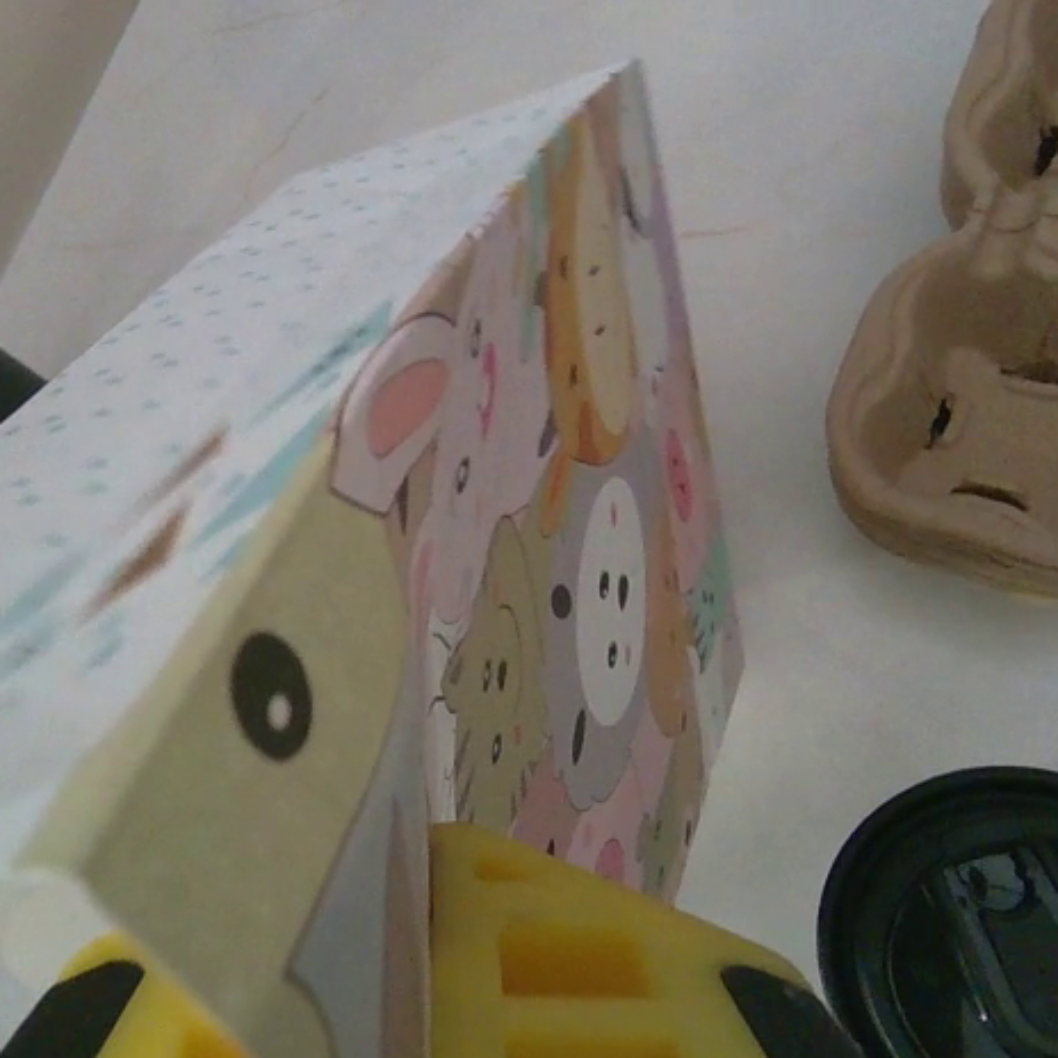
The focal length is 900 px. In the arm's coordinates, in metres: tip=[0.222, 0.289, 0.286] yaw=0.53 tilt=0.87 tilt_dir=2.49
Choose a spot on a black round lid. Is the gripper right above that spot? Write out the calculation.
Black round lid: at (986, 906)
Going straight down, the gripper lands at: (430, 867)
Gap right in the image ≈ 0.068 m
Gap up in the image ≈ -0.009 m
Image right, in the arm's axes = (cos(yaw), sin(yaw)) = (cos(0.53), sin(0.53)) = (0.863, 0.506)
Image up, in the arm's axes = (-sin(yaw), cos(yaw)) = (-0.506, 0.863)
Move = gap right × image right + gap up × image up = 0.068 × (0.863, 0.506) + (-0.009) × (-0.506, 0.863) = (0.063, 0.027) m
Target = tip + move = (0.222, 0.289) + (0.063, 0.027) = (0.285, 0.316) m
Distance to move = √(0.063² + 0.027²) = 0.069 m
Lined up (within 0.02 m)? 0.069 ≥ 0.02, so no
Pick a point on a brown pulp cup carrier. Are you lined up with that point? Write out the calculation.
Brown pulp cup carrier: at (993, 393)
Going straight down, the gripper lands at: (430, 867)
Gap right in the image ≈ 0.105 m
Gap up in the image ≈ 0.150 m
Image right, in the arm's axes = (cos(yaw), sin(yaw)) = (cos(0.53), sin(0.53)) = (0.863, 0.506)
Image up, in the arm's axes = (-sin(yaw), cos(yaw)) = (-0.506, 0.863)
Move = gap right × image right + gap up × image up = 0.105 × (0.863, 0.506) + 0.150 × (-0.506, 0.863) = (0.015, 0.183) m
Target = tip + move = (0.222, 0.289) + (0.015, 0.183) = (0.237, 0.472) m
Distance to move = √(0.015² + 0.183²) = 0.184 m
Lined up (within 0.02 m)? 0.184 ≥ 0.02, so no
